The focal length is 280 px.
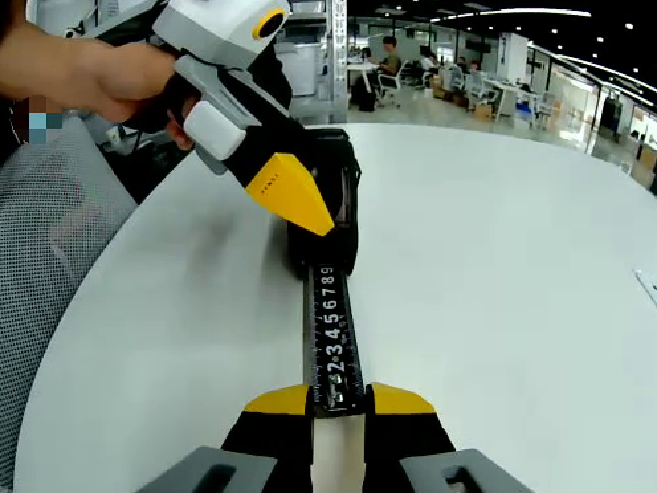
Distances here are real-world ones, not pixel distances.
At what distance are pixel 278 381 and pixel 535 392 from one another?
145mm

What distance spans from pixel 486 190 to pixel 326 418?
0.300 m

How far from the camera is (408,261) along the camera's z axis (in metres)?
0.200

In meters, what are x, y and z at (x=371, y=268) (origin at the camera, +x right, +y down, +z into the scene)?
(0.030, 0.016, 0.196)

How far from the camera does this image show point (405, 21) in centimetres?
438.8

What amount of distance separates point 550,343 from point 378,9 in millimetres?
6673

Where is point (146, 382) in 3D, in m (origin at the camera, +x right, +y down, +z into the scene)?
(-0.107, 0.079, 0.125)

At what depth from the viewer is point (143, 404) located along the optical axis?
11.3cm

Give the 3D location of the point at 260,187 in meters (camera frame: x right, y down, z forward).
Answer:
(-0.036, -0.031, 0.144)

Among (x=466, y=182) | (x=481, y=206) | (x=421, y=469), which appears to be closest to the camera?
(x=421, y=469)

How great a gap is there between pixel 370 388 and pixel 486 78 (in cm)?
528.1

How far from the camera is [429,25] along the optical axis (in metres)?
4.335

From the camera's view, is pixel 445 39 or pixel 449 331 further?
pixel 445 39

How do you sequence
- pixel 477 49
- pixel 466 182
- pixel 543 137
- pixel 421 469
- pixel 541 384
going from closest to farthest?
pixel 421 469 → pixel 541 384 → pixel 466 182 → pixel 543 137 → pixel 477 49

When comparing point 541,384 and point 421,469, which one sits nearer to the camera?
point 421,469

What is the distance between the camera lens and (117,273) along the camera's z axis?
0.202 m

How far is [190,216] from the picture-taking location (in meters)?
0.269

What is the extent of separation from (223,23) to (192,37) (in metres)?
0.018

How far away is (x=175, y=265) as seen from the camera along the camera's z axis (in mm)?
209

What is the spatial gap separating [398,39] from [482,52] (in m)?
1.913

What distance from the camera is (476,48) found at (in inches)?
171.26

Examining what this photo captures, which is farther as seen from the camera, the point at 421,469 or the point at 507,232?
the point at 507,232

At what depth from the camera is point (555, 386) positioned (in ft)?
0.359
